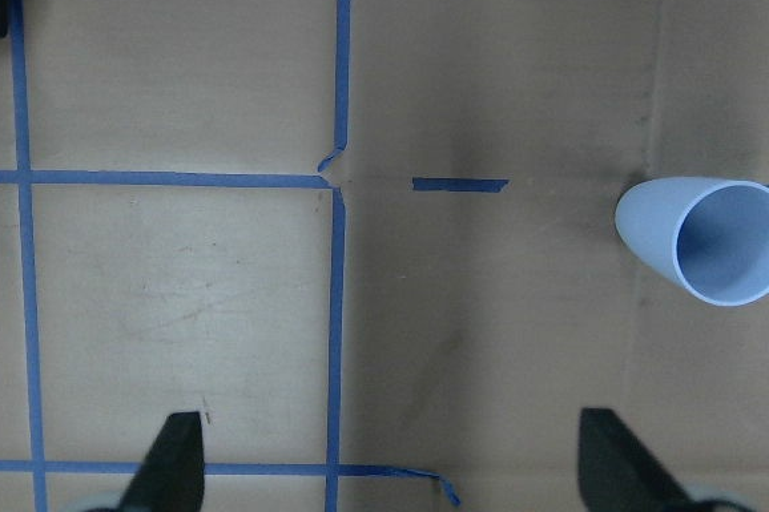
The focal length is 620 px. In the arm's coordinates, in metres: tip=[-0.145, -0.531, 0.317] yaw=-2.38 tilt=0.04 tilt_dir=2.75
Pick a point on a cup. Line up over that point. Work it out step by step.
Cup: pixel (699, 229)
Going straight down, the gripper lands at: (356, 211)
Gap right in the picture ≈ 0.258 m
Gap up in the picture ≈ -0.012 m
Picture right, in the arm's axes = (cos(yaw), sin(yaw)) = (cos(-2.38), sin(-2.38)) = (-0.724, -0.690)
Picture up, in the arm's axes = (-sin(yaw), cos(yaw)) = (0.690, -0.724)
Move = gap right * picture right + gap up * picture up = 0.258 * (-0.724, -0.690) + (-0.012) * (0.690, -0.724) = (-0.195, -0.169) m
Target = tip + move = (-0.145, -0.531) + (-0.195, -0.169) = (-0.340, -0.700) m
Length of the move = sqrt((-0.195)^2 + (-0.169)^2) = 0.258 m
Lined up before the move (within 0.02 m)? 0.258 >= 0.02, so no
